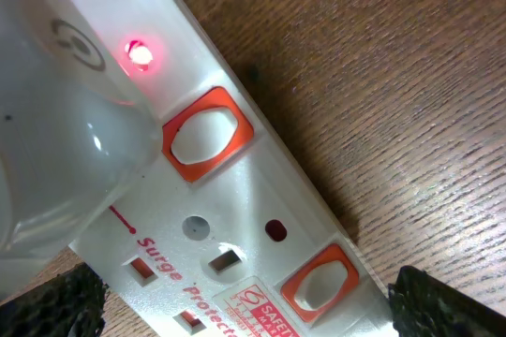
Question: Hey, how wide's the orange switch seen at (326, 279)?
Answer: Around 2.1cm across.

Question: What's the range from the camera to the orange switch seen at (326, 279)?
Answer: 8.7cm or so.

